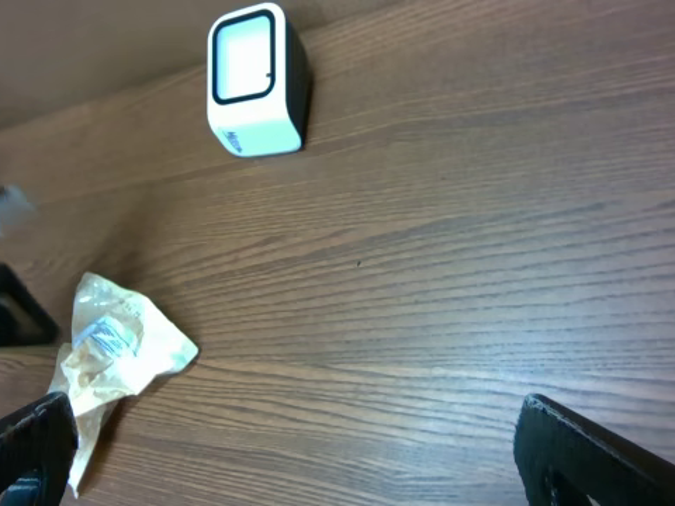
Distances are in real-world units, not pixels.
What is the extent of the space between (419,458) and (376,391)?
0.055 metres

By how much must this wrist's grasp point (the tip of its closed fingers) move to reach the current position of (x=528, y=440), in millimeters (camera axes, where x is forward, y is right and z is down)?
(0, 47, 3)

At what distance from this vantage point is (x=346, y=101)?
0.466 metres

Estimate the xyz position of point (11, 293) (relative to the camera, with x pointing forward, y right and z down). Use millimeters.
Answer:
(316, -242, 30)

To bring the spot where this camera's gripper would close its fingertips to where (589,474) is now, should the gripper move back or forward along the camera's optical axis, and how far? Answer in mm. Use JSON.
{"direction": "back", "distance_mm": 18}

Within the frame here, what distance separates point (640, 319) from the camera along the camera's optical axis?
313 mm

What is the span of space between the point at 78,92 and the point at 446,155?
571 millimetres

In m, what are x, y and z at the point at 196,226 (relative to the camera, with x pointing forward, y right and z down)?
(0.482, -0.153, -0.028)

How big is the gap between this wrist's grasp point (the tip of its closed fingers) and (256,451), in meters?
0.312

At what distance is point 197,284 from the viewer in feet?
1.490

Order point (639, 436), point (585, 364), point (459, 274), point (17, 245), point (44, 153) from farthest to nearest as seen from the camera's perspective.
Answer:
point (44, 153), point (17, 245), point (459, 274), point (585, 364), point (639, 436)

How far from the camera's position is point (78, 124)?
25.16 inches

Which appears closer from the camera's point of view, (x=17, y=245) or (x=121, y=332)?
(x=121, y=332)

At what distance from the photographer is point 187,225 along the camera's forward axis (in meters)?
0.487

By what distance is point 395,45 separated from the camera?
18.39 inches

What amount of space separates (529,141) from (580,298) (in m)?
0.133

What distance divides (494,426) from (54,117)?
2.408 feet

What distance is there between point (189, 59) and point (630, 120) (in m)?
0.490

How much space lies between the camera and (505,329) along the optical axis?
33.9 centimetres

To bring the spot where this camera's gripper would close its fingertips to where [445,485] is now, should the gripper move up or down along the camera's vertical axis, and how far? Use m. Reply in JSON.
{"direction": "down", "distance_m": 0.124}

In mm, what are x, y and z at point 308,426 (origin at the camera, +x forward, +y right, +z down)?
(365, -24, 139)

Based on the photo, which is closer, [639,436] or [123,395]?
[639,436]

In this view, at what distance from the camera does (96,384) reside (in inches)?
15.36

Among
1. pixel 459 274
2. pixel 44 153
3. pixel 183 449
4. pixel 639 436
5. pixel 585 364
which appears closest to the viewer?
pixel 639 436

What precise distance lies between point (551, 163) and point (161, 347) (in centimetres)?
36.6

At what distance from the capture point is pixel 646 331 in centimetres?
31.0

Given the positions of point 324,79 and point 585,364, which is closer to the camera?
point 585,364
